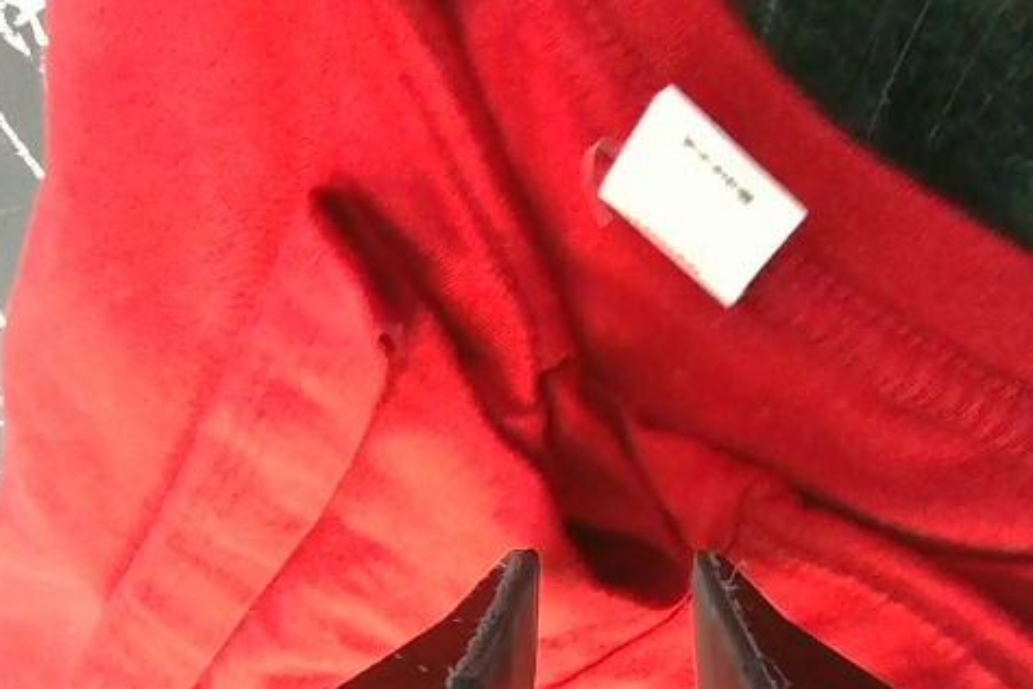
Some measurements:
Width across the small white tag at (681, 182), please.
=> ~0.026m
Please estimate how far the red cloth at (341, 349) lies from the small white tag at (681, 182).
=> ~0.065m
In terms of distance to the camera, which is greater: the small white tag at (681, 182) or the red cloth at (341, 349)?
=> the red cloth
